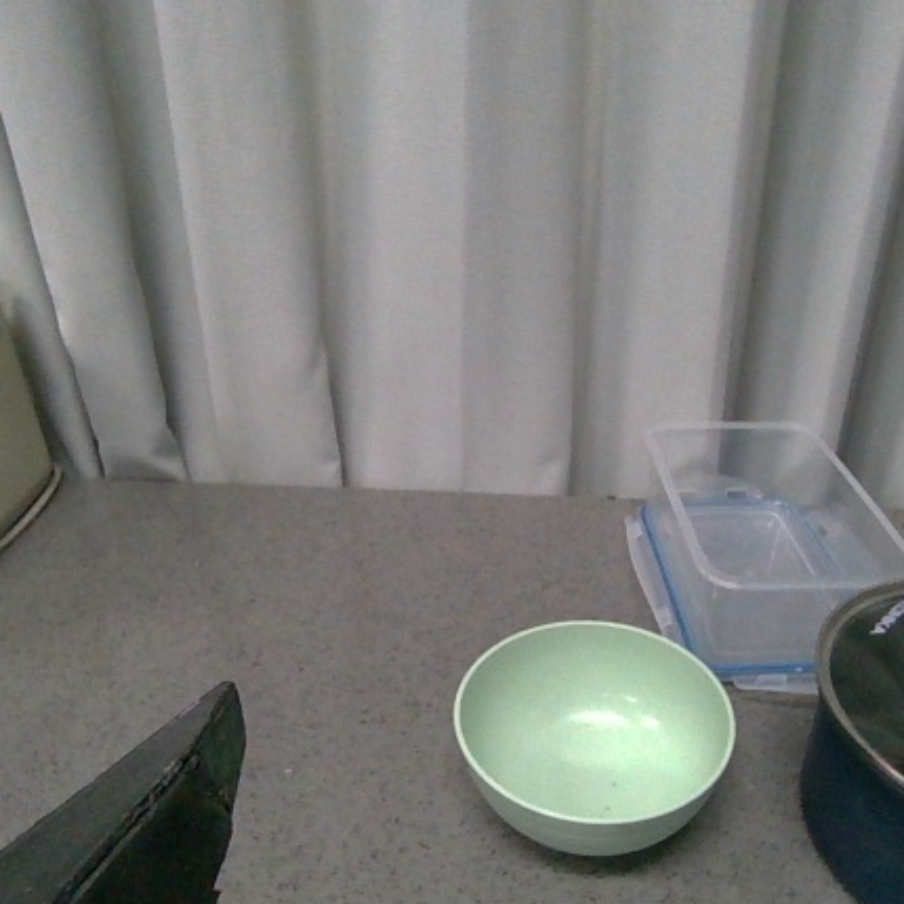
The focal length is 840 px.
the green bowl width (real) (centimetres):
13
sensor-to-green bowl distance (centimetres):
46
